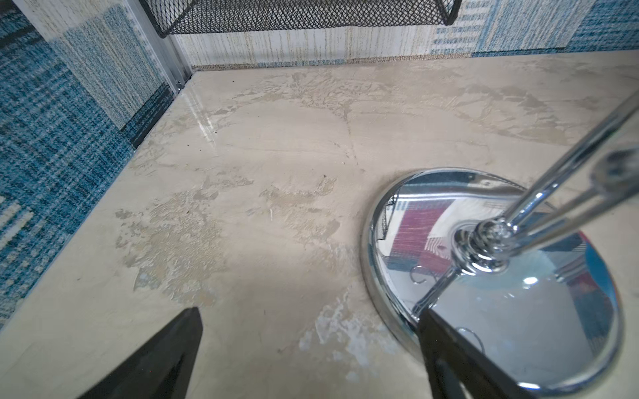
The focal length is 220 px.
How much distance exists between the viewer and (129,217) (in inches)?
8.46

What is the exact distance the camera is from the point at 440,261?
0.480 ft

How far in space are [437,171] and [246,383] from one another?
19.9 centimetres

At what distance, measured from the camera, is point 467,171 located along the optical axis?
0.185 metres

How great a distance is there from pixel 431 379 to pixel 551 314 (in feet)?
0.320

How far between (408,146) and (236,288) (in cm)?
20.9

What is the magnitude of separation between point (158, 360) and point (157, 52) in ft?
1.530

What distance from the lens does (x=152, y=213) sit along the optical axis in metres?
0.215

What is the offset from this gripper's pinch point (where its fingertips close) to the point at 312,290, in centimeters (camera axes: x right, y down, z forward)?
(0.5, 1.5, 6.8)

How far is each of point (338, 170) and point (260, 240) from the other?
0.328ft

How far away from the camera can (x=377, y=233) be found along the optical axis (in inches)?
6.43

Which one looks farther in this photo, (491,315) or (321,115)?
(321,115)

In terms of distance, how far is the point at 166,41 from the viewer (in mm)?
377

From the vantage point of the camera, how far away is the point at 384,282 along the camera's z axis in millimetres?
145

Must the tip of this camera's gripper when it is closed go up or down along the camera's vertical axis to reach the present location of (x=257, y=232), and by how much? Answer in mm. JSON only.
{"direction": "up", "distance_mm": 19}

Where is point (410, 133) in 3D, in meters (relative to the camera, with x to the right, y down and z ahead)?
(0.115, -0.062, 0.248)

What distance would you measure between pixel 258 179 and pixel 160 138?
6.14 inches

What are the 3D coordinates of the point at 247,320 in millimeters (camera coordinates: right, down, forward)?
(-41, 82, 154)

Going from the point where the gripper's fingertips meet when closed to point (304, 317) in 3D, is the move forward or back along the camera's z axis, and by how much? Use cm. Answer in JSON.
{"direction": "forward", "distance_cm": 5.8}

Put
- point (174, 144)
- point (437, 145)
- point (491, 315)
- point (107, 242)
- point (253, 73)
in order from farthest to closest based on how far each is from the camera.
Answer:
point (253, 73), point (174, 144), point (437, 145), point (107, 242), point (491, 315)

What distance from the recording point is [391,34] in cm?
35.3

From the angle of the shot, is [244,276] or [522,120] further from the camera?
[522,120]

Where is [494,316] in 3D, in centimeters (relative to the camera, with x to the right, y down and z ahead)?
(10.8, 6.6, 12.8)

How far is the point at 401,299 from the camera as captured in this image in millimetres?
138

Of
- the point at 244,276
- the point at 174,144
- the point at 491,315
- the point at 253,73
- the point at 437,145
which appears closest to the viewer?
the point at 491,315

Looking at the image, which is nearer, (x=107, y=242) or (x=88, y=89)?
(x=107, y=242)

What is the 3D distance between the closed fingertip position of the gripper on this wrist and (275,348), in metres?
0.068
